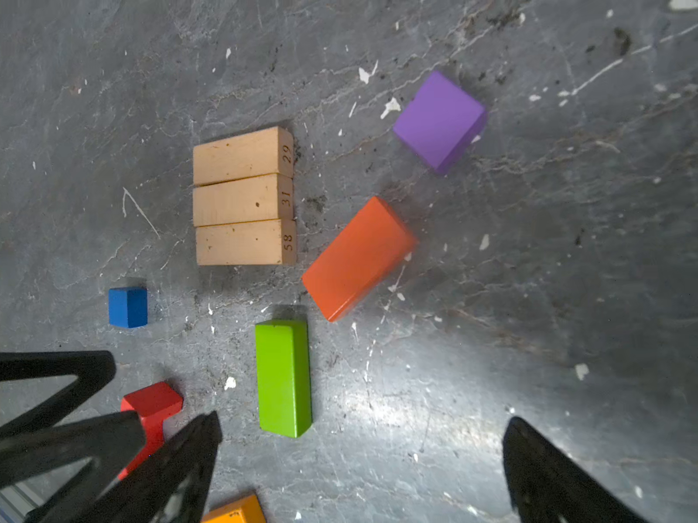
Prompt: Which direction, right or left, would a robot push the green block at <280, 334> to get it to the purple block at <440, 120>?
Response: right

Prompt: The gripper stays where it is. In which sideways direction in the picture should the wood block tower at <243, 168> be moved to line up with it?
Response: right

Prompt: Which way in the image, up or down, should the robot move the green block at <280, 334> to put it at the purple block at <440, 120>?
Response: up

Prompt: Does the green block at <280, 334> need to move down or up in the image so that it reaches the wood block tower?
Response: up

